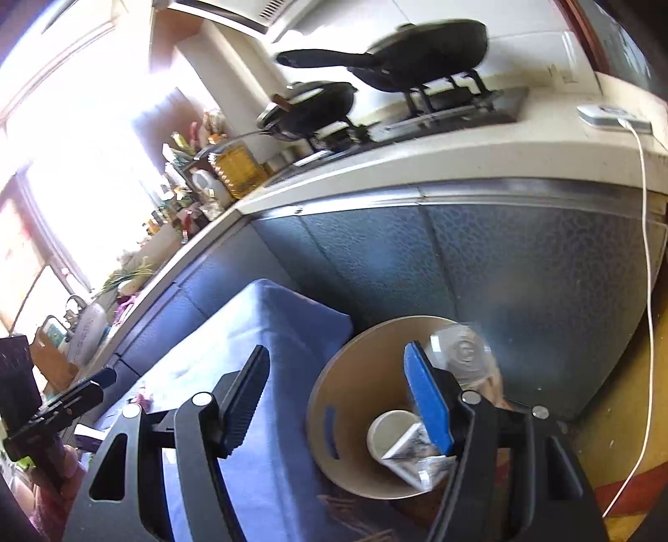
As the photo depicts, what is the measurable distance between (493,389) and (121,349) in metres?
1.074

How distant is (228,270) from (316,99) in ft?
2.233

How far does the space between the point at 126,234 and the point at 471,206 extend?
1.586 m

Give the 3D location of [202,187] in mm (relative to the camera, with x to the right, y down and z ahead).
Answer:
(-648, -472, 1053)

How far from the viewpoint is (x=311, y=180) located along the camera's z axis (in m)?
0.455

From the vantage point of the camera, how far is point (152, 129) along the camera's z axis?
1024 mm

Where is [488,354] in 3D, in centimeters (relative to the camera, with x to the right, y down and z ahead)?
(14.0, 6.4, 20.0)

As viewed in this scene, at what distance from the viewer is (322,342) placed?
56.6cm

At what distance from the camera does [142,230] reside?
112.2 centimetres

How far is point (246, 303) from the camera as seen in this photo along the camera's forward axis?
17.37 inches

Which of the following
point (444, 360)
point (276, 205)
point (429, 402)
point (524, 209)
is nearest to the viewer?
point (429, 402)

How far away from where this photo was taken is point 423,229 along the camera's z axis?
38.8 centimetres

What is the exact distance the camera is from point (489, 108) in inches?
10.28

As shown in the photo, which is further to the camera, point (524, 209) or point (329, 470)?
point (524, 209)

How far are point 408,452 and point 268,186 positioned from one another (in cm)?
80.1

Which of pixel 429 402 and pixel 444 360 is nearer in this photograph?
pixel 429 402

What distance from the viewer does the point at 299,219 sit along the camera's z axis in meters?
0.657

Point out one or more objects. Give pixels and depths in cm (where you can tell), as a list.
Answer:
- clear plastic bottle [464,354]
- tan round trash bin [355,363]: 32.4 cm
- white cable [649,259]
- white paper cup [390,431]: 25.7 cm
- blue cloth [258,333]: 36.6 cm
